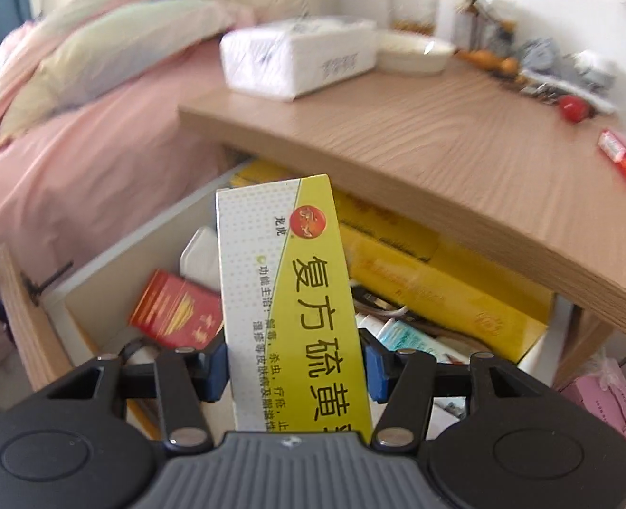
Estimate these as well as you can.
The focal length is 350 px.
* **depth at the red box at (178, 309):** 27 cm
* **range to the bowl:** 33 cm
